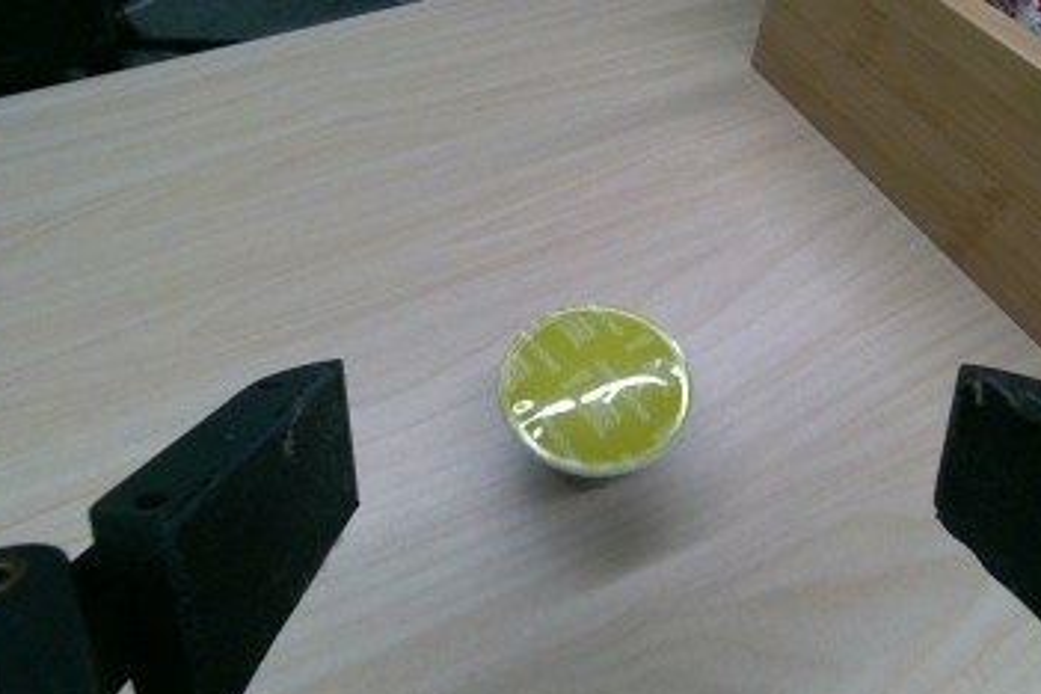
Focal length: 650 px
Could you estimate how far the round yellow-lidded capsule is from the camera?
a: 4 inches
b: 1 inch
c: 7 inches
d: 2 inches
c
Determine the physical width of the round yellow-lidded capsule.
a: 2 inches
b: 1 inch
a
